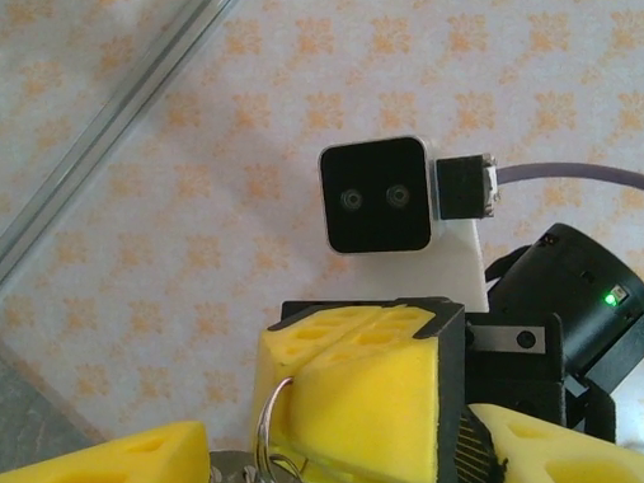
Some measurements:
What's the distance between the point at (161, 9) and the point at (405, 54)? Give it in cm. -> 29.8
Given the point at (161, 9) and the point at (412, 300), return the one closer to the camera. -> point at (412, 300)
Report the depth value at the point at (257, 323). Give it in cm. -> 67.1
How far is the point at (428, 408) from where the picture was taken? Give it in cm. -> 10.9
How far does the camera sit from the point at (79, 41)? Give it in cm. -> 52.4
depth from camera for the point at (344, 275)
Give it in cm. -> 65.3
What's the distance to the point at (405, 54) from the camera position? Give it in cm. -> 62.3
